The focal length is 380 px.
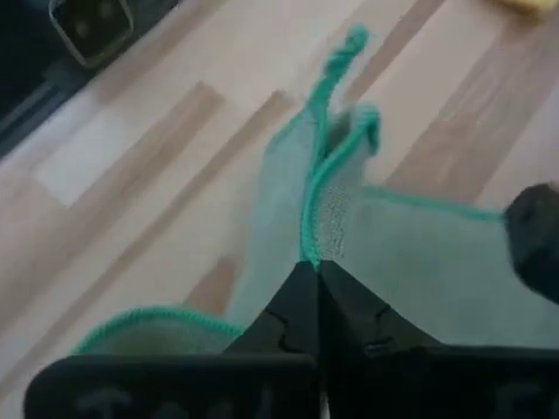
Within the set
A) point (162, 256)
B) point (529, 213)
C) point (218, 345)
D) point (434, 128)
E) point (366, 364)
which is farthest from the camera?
point (434, 128)

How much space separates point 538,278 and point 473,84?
0.168m

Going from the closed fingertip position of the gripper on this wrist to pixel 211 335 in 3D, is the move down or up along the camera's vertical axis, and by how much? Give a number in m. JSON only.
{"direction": "down", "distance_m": 0.043}

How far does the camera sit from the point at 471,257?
0.671 ft

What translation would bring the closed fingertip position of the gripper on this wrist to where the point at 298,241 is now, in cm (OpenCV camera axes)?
(0.2, -0.2, 9.4)

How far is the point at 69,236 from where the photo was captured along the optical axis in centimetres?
20.5

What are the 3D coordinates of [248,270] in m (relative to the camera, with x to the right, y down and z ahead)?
(-0.017, 0.032, 0.200)

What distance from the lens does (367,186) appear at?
0.217 m

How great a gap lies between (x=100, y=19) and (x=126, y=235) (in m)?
0.130

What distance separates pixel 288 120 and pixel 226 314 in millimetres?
119

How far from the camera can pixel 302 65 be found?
0.244 metres

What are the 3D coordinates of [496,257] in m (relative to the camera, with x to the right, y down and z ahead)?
(0.117, 0.026, 0.205)

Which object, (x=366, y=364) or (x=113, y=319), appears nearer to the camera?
(x=366, y=364)

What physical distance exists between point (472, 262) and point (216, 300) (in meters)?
0.138

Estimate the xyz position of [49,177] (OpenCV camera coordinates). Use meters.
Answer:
(-0.134, -0.019, 0.217)

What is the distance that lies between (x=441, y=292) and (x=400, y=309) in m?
0.024

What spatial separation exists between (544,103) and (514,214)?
0.508ft

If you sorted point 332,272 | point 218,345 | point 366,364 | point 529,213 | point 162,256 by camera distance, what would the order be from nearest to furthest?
point 366,364 → point 332,272 → point 529,213 → point 218,345 → point 162,256

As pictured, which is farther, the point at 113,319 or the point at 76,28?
the point at 76,28

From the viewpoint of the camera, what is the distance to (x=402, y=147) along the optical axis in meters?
0.226

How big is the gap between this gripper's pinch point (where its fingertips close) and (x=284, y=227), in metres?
0.099

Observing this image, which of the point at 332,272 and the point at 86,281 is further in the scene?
the point at 86,281

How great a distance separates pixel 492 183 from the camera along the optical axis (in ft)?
0.717

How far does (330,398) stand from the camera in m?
0.083

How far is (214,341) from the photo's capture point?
7.11 inches

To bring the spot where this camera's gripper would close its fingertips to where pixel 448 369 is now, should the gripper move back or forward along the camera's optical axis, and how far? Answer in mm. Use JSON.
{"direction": "back", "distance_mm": 71}

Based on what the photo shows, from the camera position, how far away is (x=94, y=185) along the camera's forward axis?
0.215 metres
